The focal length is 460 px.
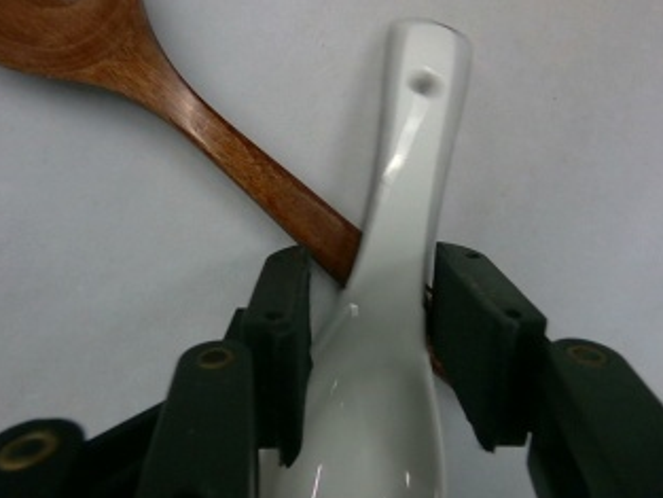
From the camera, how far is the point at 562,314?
0.123 m

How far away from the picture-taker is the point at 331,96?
11.6 centimetres

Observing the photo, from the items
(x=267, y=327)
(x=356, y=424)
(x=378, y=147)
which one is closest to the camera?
(x=267, y=327)

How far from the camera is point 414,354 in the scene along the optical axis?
9.5 centimetres

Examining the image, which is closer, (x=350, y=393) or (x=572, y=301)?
(x=350, y=393)

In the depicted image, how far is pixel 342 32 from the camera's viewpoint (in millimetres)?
116

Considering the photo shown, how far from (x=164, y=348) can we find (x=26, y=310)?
0.032m

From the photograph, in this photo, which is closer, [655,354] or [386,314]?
[386,314]

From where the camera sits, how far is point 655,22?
0.129 meters

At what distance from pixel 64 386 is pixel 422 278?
0.278 ft

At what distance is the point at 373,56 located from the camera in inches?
4.62

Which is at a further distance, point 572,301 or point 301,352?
point 572,301

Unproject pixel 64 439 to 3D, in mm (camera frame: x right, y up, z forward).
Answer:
(-31, -22, 54)

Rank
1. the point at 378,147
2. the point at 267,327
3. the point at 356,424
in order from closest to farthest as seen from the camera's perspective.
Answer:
1. the point at 267,327
2. the point at 356,424
3. the point at 378,147

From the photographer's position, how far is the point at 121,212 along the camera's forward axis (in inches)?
4.24

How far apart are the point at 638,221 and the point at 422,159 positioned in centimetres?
7.3

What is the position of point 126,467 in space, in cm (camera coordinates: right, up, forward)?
(-2.7, -2.9, 6.1)

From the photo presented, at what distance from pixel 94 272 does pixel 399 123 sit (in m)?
0.078

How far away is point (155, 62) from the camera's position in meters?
0.099

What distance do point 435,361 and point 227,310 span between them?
0.050 meters

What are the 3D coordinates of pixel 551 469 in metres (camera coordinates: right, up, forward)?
(0.031, -0.031, 0.065)

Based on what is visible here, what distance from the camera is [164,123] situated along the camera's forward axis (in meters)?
0.109
